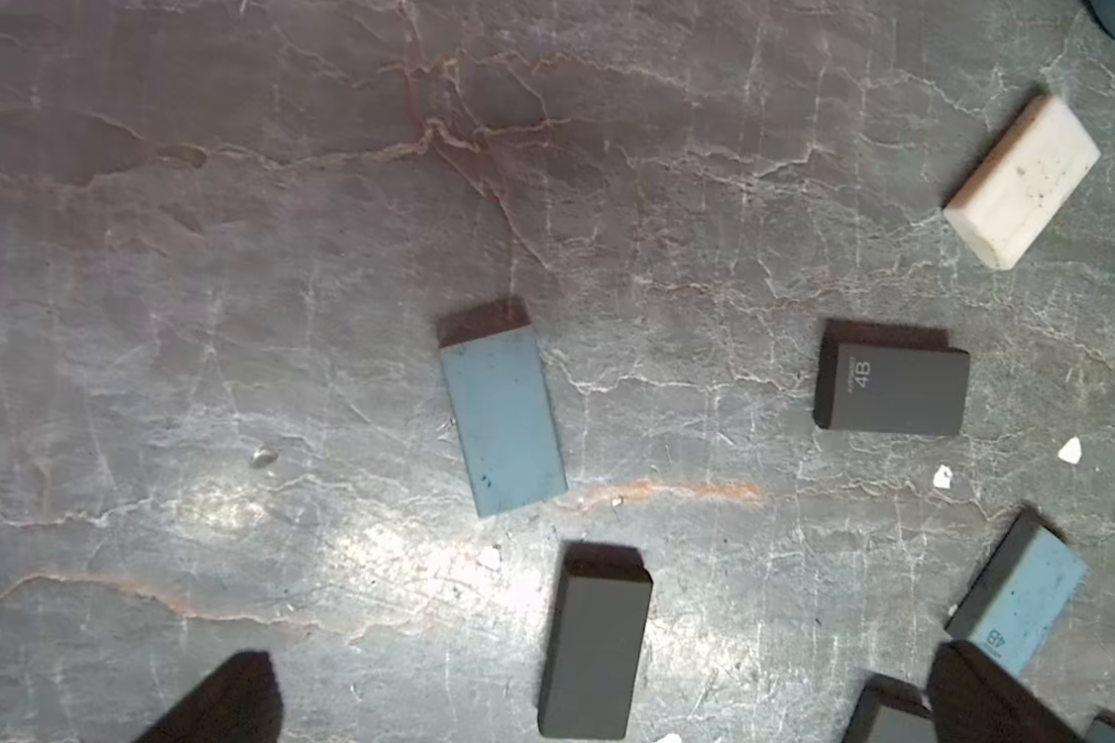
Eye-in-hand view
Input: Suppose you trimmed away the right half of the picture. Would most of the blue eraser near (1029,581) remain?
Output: No.
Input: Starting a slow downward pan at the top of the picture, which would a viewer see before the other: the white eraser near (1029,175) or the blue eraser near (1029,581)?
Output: The white eraser.
